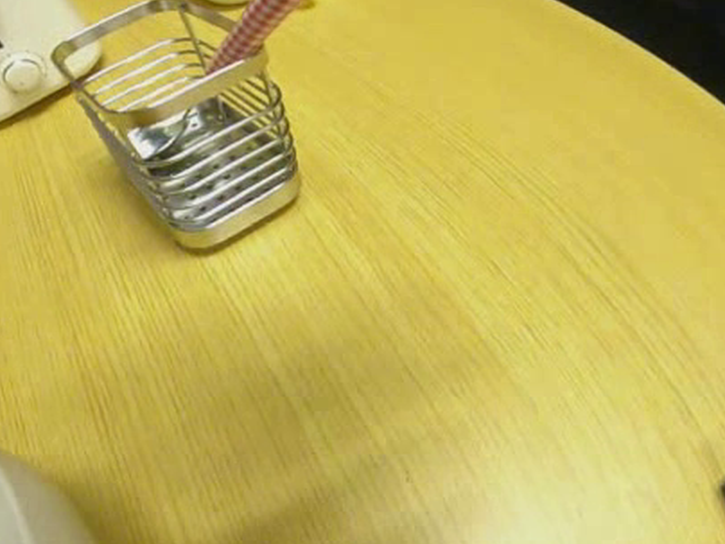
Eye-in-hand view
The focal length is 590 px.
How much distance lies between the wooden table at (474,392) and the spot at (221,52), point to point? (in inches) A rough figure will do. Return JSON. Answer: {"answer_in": 7}
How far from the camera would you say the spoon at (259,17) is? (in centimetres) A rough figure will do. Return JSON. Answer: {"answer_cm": 19}
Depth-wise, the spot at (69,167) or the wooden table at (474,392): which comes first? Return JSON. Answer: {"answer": "wooden table at (474,392)"}
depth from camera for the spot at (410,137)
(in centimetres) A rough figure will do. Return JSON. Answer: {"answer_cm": 31}
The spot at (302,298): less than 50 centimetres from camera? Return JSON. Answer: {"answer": true}
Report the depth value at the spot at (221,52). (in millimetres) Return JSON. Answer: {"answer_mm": 208}
